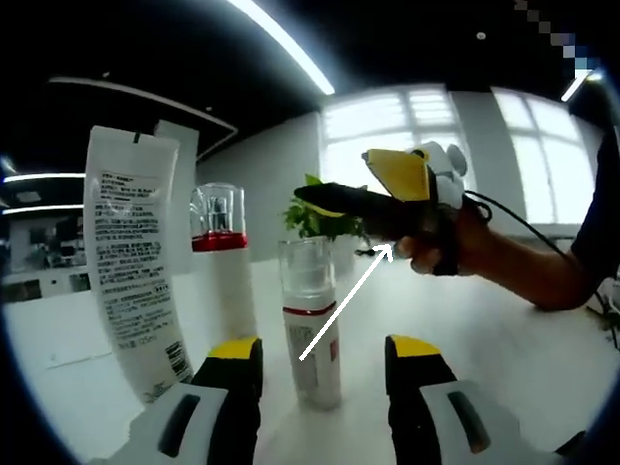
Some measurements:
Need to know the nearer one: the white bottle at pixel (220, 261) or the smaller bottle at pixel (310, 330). The smaller bottle.
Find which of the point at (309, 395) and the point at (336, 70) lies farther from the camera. The point at (336, 70).
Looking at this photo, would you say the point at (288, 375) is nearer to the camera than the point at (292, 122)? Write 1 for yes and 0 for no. 1
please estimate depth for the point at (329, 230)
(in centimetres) 71.1 centimetres.
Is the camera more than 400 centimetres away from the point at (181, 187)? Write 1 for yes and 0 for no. 0
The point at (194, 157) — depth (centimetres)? 243.5 centimetres.
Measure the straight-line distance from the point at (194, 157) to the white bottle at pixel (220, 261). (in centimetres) 297.9 centimetres.
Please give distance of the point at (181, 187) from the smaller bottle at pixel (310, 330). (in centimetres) 280.9 centimetres.
